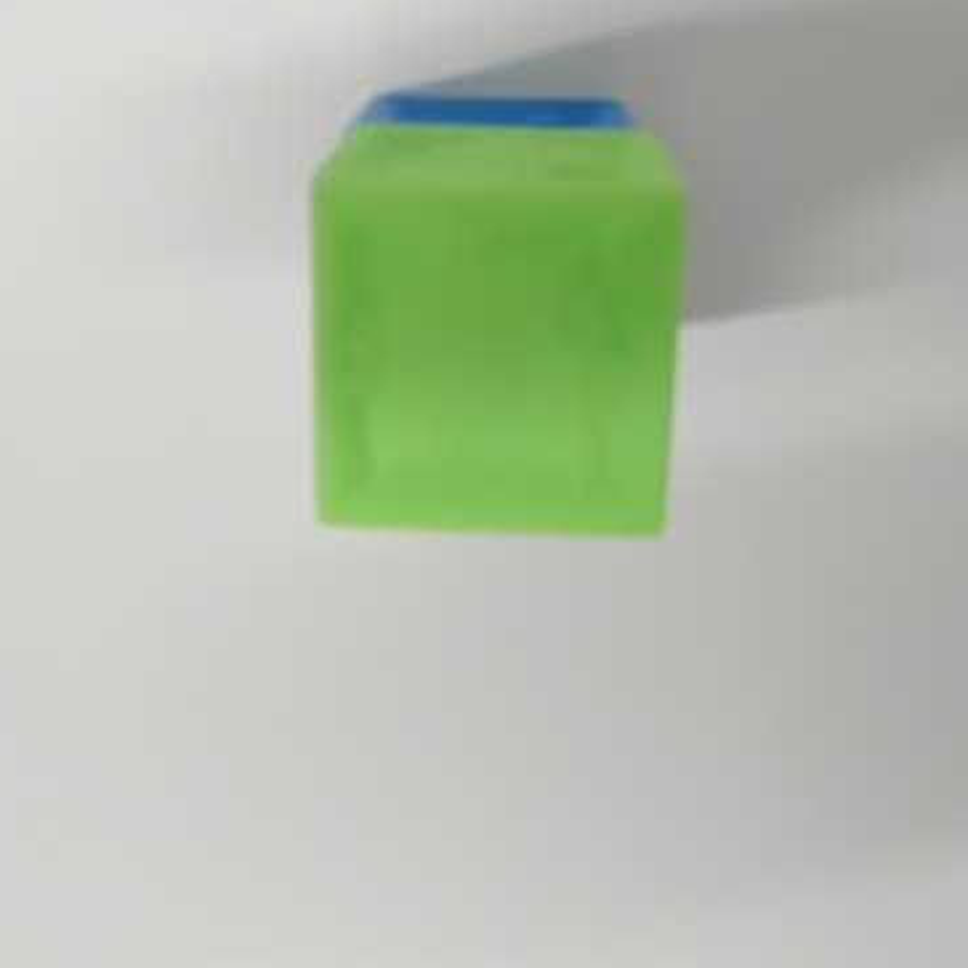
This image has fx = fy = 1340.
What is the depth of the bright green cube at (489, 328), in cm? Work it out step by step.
Real size ≈ 5.2 cm
Endpoints: (318, 326), (677, 332)
Apparent size = sqrt((677 - 318)^2 + (332 - 326)^2) = 359 px
Distance = focal length * real size / apparent size = 1340 * 5.2 / 359 = 19.4 cm
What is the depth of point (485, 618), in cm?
32.3
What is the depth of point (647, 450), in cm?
19.8
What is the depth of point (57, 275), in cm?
30.0
